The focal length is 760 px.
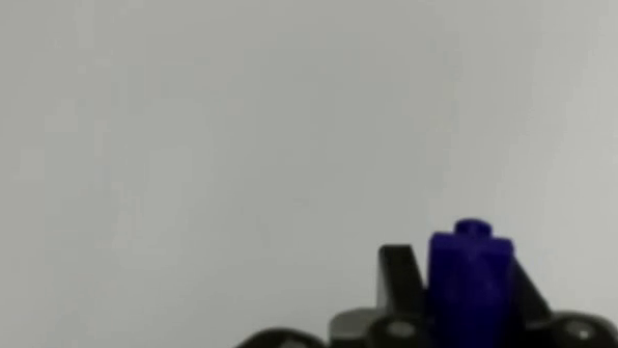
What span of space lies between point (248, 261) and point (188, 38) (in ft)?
0.478

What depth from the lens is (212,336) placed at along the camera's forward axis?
31.9cm

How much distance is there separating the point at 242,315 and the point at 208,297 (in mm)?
18

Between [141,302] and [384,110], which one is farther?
[384,110]

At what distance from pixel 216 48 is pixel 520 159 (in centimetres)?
17.2

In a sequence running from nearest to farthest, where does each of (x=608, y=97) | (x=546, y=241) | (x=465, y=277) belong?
1. (x=465, y=277)
2. (x=546, y=241)
3. (x=608, y=97)

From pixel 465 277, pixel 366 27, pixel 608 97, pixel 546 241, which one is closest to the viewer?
pixel 465 277

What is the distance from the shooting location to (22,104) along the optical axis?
1.330 ft

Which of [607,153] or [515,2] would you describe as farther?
[515,2]

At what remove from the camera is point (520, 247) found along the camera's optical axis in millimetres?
329

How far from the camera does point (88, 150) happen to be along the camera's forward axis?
0.383 metres

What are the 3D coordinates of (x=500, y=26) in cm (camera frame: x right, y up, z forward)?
(10.1, 7.7, 40.5)

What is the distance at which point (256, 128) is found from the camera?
0.381 metres

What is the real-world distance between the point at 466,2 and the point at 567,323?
1.035ft

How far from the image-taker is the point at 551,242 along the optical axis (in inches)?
12.95

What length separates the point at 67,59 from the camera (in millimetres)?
422

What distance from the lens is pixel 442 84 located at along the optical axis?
0.386 meters

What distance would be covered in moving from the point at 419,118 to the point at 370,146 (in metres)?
0.029

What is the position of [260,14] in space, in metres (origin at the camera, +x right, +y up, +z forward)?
(-0.027, 0.088, 0.428)

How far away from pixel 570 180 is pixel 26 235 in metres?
0.253

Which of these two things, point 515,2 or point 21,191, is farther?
point 515,2

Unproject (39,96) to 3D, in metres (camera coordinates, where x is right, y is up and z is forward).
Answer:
(-0.143, 0.041, 0.407)

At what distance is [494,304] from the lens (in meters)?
0.143
